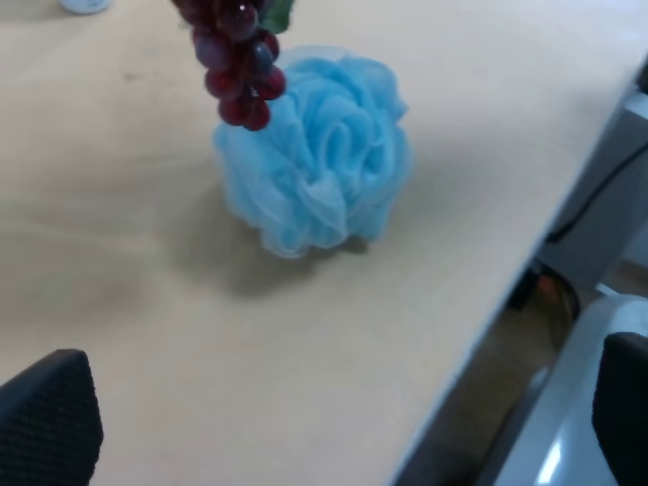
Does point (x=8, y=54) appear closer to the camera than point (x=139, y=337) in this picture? no
